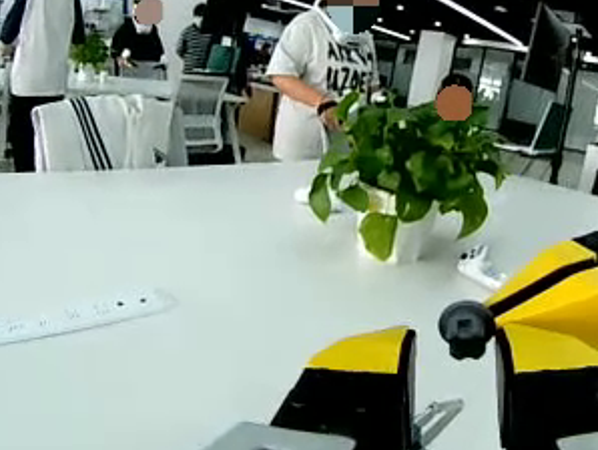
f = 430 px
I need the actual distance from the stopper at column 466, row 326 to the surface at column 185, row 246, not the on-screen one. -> 0.648 m
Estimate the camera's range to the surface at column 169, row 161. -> 1.168 m
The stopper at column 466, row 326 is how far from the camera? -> 0.118 m
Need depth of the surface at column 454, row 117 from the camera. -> 0.638 m
